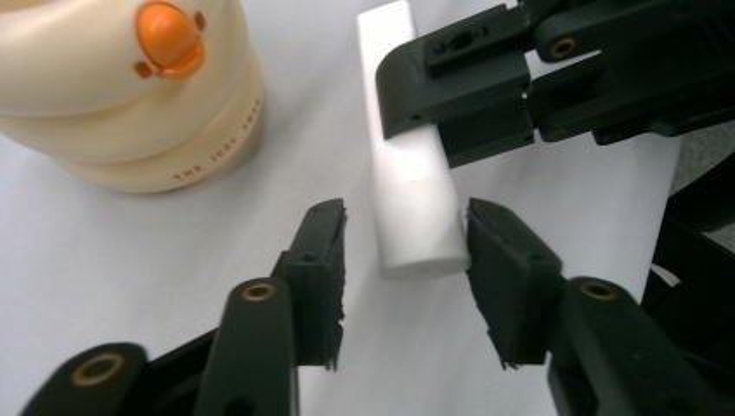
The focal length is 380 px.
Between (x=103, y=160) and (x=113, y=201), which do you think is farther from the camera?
(x=113, y=201)

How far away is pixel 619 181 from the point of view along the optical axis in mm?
202

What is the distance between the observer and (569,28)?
89 millimetres

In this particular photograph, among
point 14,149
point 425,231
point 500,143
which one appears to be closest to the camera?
point 425,231

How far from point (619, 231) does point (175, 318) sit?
0.22 m

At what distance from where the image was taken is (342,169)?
19.3cm

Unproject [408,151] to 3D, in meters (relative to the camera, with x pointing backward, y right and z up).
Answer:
(-0.097, 0.010, 0.015)

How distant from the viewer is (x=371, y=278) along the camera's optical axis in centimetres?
17.8

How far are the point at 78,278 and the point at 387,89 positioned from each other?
16.6 centimetres

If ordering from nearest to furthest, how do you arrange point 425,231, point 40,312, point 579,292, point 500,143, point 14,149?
point 579,292 → point 425,231 → point 500,143 → point 40,312 → point 14,149

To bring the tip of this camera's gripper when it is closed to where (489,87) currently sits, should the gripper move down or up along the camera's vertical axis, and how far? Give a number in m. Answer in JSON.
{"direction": "up", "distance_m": 0.038}

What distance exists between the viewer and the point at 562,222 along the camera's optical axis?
19.3 cm

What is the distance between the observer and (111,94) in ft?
0.36

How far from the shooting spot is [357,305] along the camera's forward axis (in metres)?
0.17

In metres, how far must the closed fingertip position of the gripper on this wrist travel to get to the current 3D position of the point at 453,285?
0.08

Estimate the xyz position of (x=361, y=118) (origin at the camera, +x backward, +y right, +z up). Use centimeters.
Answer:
(-20.3, -0.4, 4.8)

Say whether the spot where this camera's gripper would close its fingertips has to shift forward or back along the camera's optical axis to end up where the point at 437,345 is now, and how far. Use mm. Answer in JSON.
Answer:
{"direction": "forward", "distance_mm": 57}

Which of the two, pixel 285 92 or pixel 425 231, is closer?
pixel 425 231

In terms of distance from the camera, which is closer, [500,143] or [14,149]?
[500,143]

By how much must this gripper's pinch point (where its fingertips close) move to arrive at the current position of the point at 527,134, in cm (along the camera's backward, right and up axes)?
(-0.6, 4.1, 3.1)

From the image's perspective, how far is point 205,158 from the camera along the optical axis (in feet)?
0.54

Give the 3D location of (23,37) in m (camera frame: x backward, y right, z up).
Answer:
(-0.093, -0.086, 0.043)

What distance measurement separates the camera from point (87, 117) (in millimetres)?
119

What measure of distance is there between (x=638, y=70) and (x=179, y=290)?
19.5 centimetres

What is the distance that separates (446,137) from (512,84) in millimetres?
33

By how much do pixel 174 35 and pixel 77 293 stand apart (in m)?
0.13

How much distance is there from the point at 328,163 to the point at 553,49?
123mm
